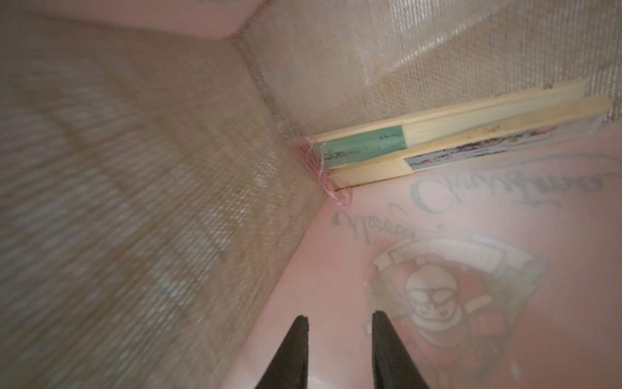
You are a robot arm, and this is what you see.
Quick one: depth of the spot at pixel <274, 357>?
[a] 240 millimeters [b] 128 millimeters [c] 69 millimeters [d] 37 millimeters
[c]
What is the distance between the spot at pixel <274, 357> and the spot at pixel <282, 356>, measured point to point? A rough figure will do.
3 millimeters.
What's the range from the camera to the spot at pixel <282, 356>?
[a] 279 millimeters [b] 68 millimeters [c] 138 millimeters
[b]
